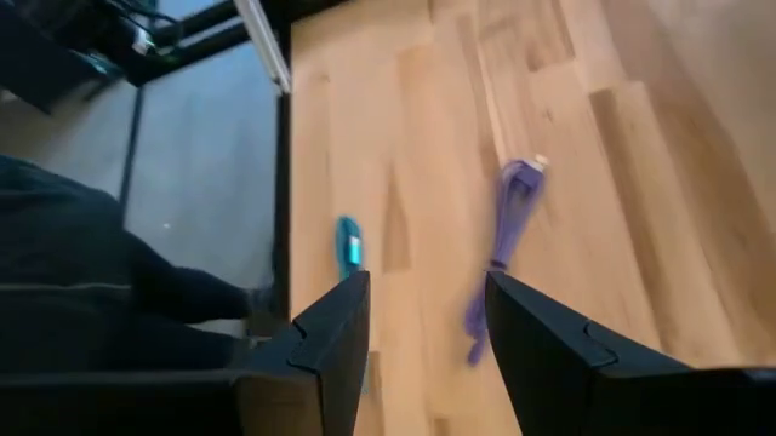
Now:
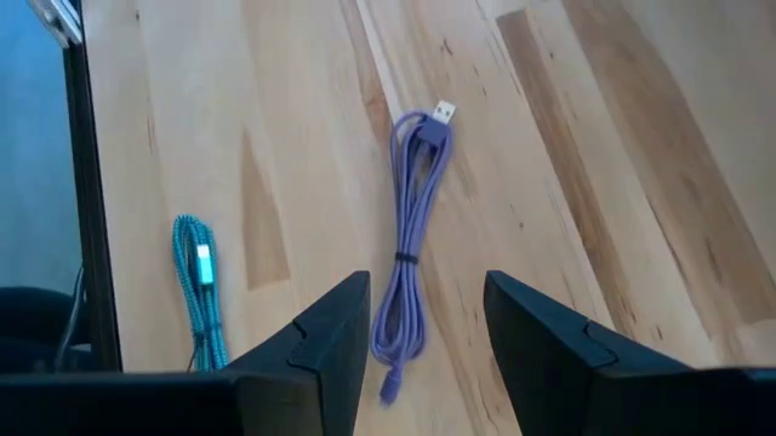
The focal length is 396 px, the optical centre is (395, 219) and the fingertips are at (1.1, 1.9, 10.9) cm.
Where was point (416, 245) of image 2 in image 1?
[506, 256]
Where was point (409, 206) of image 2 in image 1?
[505, 228]
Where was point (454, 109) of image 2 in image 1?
[547, 161]
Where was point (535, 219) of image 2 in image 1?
[602, 250]
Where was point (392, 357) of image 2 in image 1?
[478, 334]
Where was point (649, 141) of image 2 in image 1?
[708, 199]
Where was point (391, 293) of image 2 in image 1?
[484, 287]
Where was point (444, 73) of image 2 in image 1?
[543, 134]
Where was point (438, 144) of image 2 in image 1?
[532, 185]
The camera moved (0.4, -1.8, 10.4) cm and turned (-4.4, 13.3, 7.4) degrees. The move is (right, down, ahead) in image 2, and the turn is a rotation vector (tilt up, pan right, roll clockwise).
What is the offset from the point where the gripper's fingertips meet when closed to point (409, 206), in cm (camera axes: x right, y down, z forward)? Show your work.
Match in image 1: (505, 228)
Lens distortion: small
With the camera's turn undone = (505, 228) rotated by (4.4, -13.3, -7.4) degrees = (409, 190)
Disparity in y = 190 − 206 = -16 px
Pixels from centre = 190 − 219 = -29 px
Depth = (focal length × move down − pixels from centre × move ahead) / disparity = (396 × (-1.8) − (-29) × 10.4) / (-16) = (-712.8 − (-301.6)) / (-16) = -411.2 / (-16) = 25.7 cm
Right of the camera = (x − centre x) × depth / focal length = (409 − 395) × 25.7 / 396 = 0.9 cm
Down from the camera = (y − centre y) × depth / focal length = (206 − 219) × 25.7 / 396 = -0.8 cm
From the fingertips = (right, down, depth) − fingertips = (0.9, -0.8, 25.7) − (1.1, 1.9, 10.9) = (-0.2, -2.7, 14.8) cm
Would closing now pinch that exact spot? no
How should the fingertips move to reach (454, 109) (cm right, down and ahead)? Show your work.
Match in image 1: (547, 161)
Lens distortion: small, but the parallax is too slight for a reliable depth
Depth ≈ 25.8 cm
Right of the camera = (x − centre x) × depth / focal length = (454 − 395) × 25.8 / 396 = 3.8 cm
Down from the camera = (y − centre y) × depth / focal length = (109 − 219) × 25.8 / 396 = -7.2 cm
From the fingertips = (right, down, depth) − fingertips = (3.8, -7.2, 25.8) − (1.1, 1.9, 10.9) = (2.7, -9.1, 14.9) cm
Would closing now pinch that exact spot? no
